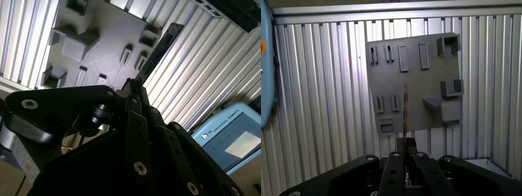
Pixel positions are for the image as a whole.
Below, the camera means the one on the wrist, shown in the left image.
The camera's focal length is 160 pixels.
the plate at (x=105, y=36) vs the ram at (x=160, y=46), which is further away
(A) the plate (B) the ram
A
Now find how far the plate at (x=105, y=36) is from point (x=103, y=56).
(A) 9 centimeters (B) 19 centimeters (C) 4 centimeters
C
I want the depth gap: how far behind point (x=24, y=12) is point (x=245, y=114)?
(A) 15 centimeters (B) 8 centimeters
B
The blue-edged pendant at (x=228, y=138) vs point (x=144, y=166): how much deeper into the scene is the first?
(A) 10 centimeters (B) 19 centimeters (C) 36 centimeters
C
